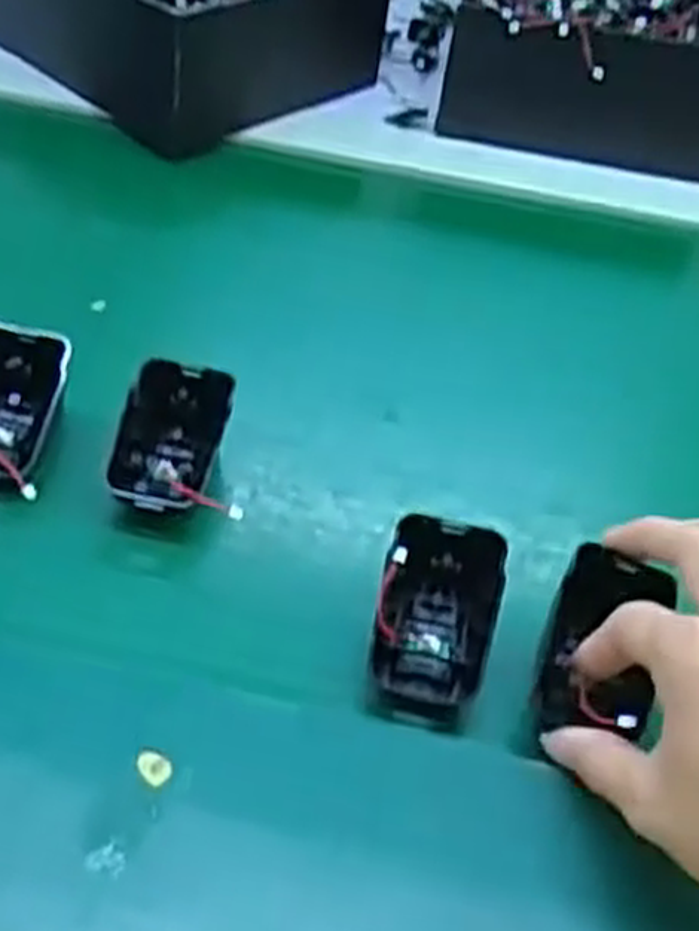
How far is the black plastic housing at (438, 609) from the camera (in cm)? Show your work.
Edge pixels: (456, 522), (414, 719)
Physical size ≈ 7.6 cm
Size in the image = √((456 − 414)² + (719 − 522)²) = 201 px
Focal length ≈ 1180 px
Depth = focal length × physical size ÷ size in the image = 1180 × 7.6 ÷ 201 = 44.6 cm
